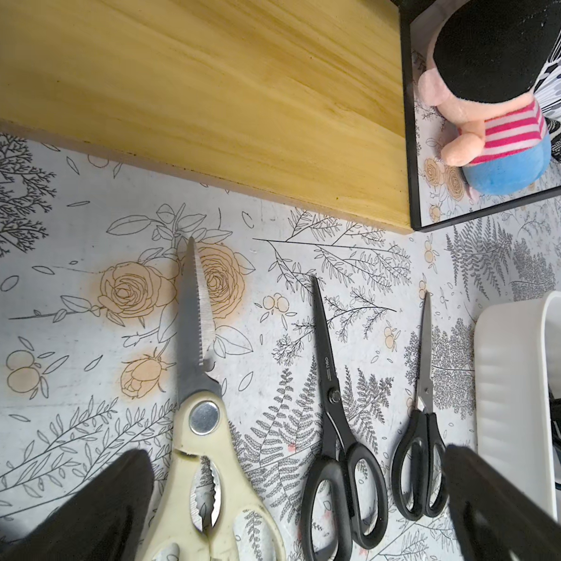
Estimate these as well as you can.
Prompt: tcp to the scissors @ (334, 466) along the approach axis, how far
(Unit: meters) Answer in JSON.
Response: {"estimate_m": 0.067}

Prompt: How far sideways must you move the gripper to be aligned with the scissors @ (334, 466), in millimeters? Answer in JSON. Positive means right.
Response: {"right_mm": 27}

